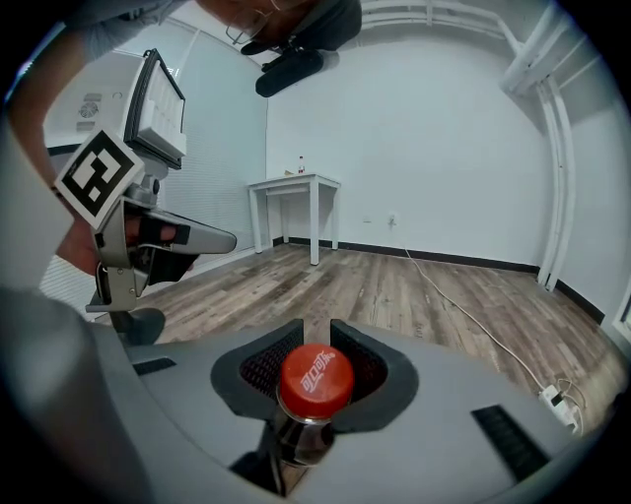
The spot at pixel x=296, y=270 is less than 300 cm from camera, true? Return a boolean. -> True
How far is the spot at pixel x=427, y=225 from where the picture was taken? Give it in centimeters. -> About 128.2 cm from the camera.
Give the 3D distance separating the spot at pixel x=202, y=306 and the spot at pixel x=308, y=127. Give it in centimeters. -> My estimate is 200.5 cm.
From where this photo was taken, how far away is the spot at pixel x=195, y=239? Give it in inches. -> 4.3 in from the camera.
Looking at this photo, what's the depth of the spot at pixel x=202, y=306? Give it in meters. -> Somewhere near 0.663 m.
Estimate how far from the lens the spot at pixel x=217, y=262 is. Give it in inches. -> Its depth is about 48.1 in.
